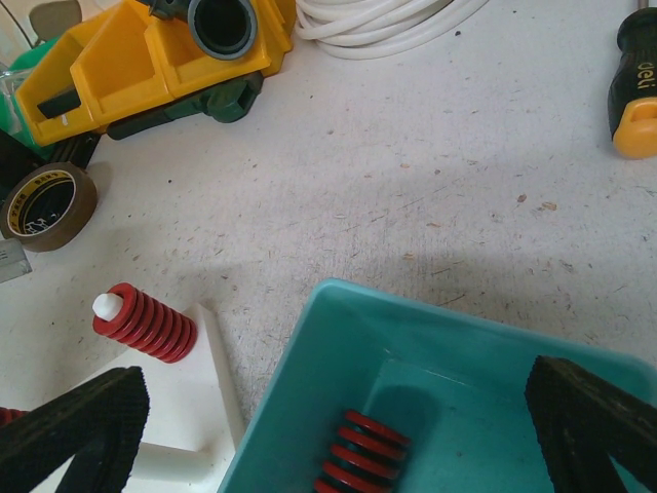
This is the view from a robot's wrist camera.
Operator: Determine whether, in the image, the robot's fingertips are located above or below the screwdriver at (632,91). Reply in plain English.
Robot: In the image, the robot's fingertips are below the screwdriver at (632,91).
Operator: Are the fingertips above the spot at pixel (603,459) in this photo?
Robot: Yes.
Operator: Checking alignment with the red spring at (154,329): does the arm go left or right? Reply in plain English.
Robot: To grasp the red spring at (154,329), the jaws have to slide left.
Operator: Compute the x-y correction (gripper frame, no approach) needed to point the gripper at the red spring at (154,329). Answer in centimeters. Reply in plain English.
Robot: In the tool frame, pointing the fingers straight at the red spring at (154,329) calls for a shift of 10 cm to the left and 7 cm down.
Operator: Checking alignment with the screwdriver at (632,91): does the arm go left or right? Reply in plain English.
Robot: To grasp the screwdriver at (632,91), the jaws have to slide right.
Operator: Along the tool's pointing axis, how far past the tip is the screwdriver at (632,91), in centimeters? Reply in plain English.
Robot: The gripper's remaining advance to be level with the screwdriver at (632,91) is 14 cm.
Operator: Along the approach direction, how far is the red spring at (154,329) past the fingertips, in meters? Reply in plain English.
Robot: The forward distance from the fingertips along the gripper's axis to the red spring at (154,329) is 0.10 m.
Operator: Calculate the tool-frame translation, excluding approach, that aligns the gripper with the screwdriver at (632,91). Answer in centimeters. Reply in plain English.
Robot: The in-plane displacement from the gripper axis to the screwdriver at (632,91) amounts to 14 cm to the right and 5 cm up.
